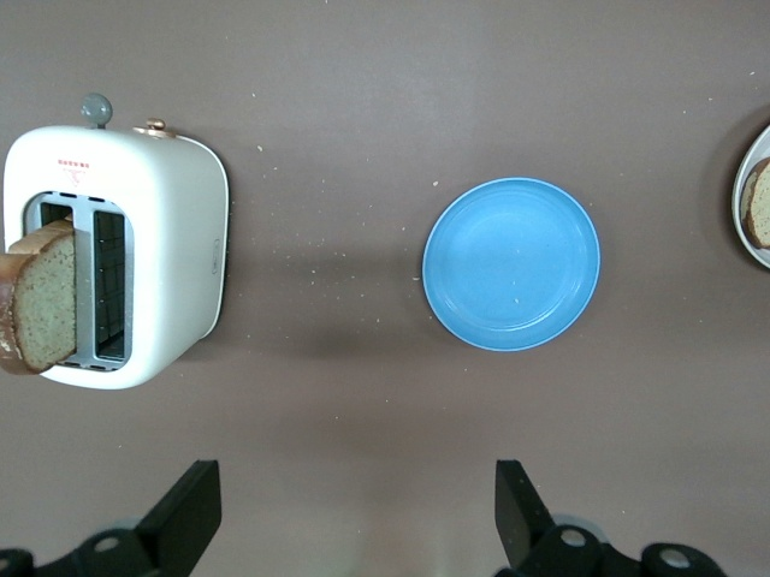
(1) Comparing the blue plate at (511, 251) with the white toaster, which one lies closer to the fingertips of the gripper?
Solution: The white toaster.
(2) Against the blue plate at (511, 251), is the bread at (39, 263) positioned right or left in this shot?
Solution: Left.
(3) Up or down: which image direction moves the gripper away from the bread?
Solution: Down.
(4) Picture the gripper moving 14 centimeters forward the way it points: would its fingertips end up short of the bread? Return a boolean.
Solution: True
